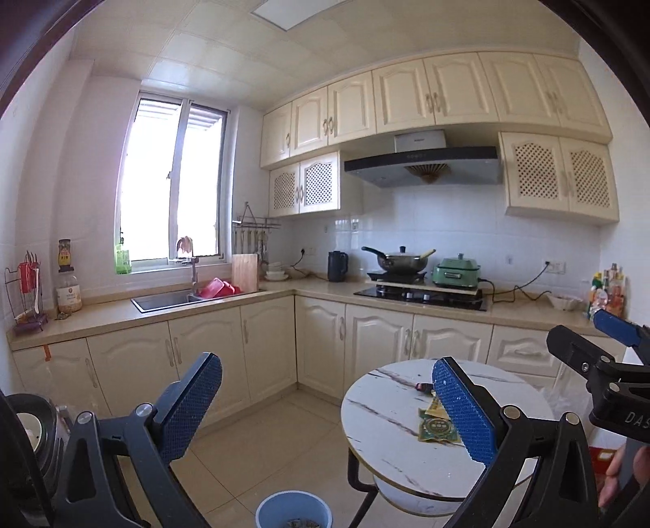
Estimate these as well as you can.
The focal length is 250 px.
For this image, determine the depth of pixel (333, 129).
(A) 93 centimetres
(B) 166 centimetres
(B)
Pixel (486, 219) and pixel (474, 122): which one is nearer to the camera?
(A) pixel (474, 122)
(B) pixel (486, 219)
(A)
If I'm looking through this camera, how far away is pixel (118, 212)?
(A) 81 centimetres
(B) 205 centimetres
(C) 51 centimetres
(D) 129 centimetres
(D)
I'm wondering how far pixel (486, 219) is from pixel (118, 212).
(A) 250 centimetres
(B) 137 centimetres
(A)
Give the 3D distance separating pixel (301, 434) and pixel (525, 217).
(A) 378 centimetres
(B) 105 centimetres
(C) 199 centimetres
(C)
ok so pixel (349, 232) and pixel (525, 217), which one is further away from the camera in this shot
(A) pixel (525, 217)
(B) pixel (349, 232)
(B)
